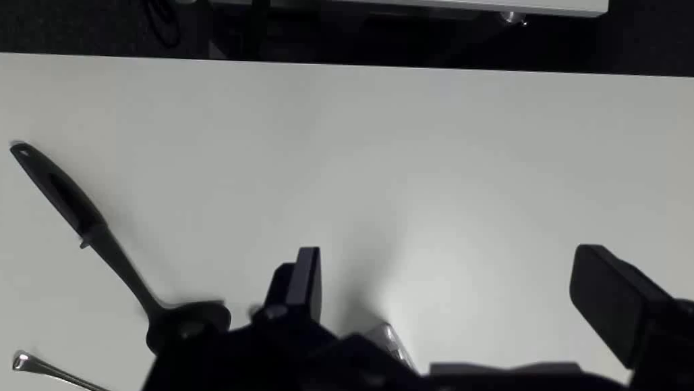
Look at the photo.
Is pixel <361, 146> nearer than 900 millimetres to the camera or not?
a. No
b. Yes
b
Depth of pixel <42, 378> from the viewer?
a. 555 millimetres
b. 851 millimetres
a
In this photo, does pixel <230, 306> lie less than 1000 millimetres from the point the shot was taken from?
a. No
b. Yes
b
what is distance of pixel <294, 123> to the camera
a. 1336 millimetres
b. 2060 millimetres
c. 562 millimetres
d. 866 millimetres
c
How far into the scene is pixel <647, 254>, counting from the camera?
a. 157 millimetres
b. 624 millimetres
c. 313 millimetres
b
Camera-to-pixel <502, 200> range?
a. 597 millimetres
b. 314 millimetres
a
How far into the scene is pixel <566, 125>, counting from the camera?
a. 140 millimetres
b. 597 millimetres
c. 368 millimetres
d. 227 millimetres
b
